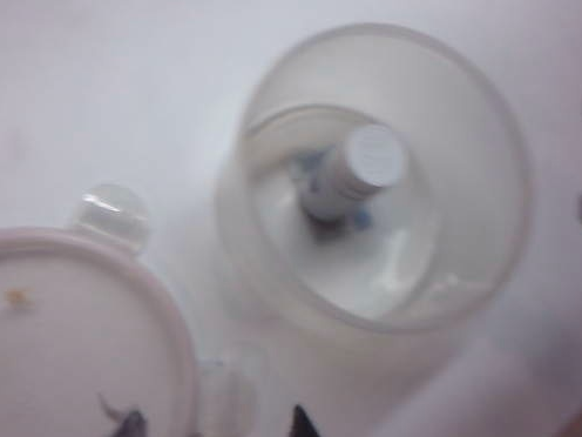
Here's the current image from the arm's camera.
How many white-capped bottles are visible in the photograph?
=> One.
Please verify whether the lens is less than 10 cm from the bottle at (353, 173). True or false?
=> false
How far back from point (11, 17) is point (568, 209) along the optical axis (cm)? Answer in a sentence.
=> I'd say 9.9 cm.
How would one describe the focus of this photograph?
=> Blurry and soft.
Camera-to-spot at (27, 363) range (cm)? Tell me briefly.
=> 24.6 cm.
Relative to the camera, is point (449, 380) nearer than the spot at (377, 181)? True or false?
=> false
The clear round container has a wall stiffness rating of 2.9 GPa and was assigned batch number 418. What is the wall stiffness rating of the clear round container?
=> The wall stiffness rating of the clear round container is 2.9 GPa.
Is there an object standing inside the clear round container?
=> Yes, there is.
